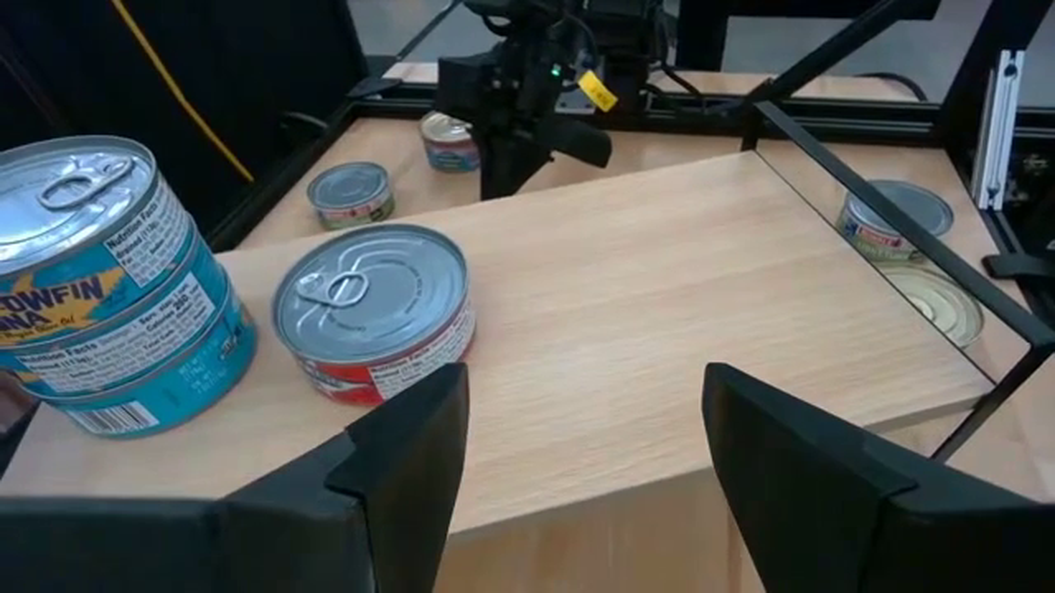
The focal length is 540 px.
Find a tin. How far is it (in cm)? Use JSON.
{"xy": [371, 313], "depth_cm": 23.1}
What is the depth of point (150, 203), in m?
0.19
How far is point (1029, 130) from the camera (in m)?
0.58
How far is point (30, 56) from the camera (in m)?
1.29
